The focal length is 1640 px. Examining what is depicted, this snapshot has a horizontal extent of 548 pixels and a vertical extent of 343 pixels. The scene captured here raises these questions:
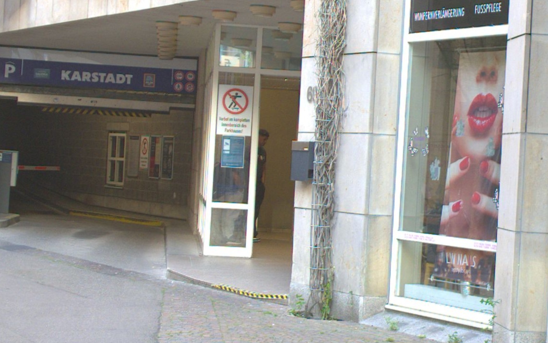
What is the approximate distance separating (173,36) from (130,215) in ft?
35.5

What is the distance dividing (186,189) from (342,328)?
61.0 ft

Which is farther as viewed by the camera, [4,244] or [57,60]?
[57,60]

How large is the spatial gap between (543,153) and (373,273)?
10.5ft

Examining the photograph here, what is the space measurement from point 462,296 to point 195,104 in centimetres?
1593

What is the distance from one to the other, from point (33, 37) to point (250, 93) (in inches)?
258

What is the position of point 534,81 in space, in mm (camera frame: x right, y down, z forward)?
(1956, -674, 12302)

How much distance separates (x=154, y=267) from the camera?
68.4ft

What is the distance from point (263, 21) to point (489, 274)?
8084 mm

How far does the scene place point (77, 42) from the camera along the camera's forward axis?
2817 cm

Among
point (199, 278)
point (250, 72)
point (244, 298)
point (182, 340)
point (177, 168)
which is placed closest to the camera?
point (182, 340)

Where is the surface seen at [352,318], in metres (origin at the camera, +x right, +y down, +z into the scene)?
(0.74, 1.37, 15.43)

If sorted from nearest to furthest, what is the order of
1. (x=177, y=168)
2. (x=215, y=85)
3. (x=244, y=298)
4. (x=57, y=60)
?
(x=244, y=298) < (x=215, y=85) < (x=57, y=60) < (x=177, y=168)

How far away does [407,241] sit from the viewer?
1508cm

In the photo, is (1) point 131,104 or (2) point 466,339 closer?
(2) point 466,339

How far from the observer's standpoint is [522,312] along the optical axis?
12362mm

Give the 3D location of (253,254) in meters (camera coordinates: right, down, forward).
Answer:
(-0.27, 1.10, 21.99)

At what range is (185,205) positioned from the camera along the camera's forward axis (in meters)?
33.1

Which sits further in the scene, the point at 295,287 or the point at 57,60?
the point at 57,60

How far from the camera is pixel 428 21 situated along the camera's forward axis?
14962 millimetres

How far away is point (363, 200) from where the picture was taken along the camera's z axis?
50.5 ft

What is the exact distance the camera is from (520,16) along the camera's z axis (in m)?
12.9

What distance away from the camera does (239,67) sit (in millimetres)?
21941
